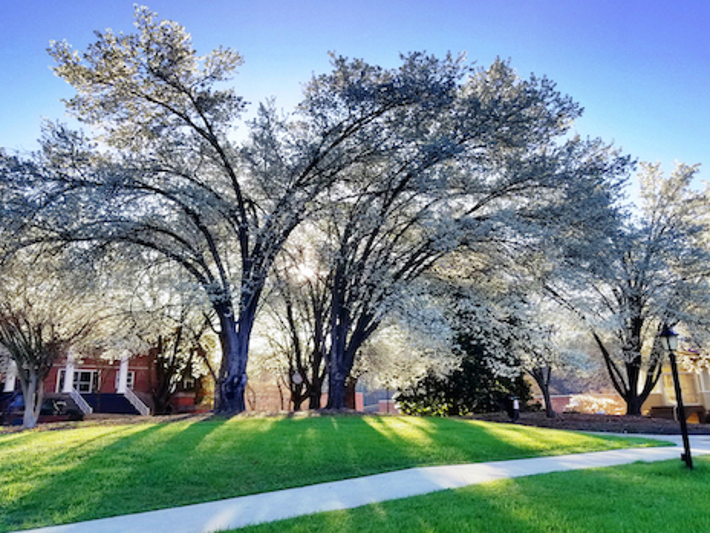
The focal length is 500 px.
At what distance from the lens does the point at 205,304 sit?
15.6 metres

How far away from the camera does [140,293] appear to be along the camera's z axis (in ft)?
62.3

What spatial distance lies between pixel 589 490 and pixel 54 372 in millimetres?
34468

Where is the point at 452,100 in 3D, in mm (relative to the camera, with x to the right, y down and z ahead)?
(2689, -4602, 13946)

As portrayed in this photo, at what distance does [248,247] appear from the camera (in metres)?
17.0

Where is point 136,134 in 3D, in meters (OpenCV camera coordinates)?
(-6.34, -3.85, 14.58)

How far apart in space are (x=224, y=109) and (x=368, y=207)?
516cm

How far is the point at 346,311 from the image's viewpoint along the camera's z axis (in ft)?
56.5

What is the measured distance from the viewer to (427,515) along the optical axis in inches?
218

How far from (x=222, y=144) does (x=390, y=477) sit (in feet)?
39.5

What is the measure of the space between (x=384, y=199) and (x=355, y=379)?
1106 centimetres

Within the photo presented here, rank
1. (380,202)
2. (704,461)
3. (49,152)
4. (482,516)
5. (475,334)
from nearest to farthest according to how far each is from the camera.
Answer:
1. (482,516)
2. (704,461)
3. (49,152)
4. (380,202)
5. (475,334)

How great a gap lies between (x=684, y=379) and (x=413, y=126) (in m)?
28.4

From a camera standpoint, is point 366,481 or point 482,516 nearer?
point 482,516

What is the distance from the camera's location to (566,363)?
19474mm

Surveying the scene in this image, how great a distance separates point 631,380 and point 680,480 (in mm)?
17088

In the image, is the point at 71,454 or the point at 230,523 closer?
the point at 230,523

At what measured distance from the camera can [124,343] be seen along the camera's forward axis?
21720mm

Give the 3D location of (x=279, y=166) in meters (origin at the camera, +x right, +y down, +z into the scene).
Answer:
(-2.25, -2.97, 14.89)

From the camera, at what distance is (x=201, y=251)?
16016mm

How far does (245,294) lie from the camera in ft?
50.7

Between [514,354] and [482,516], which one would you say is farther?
[514,354]

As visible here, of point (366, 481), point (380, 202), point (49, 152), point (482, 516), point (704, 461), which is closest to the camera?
point (482, 516)
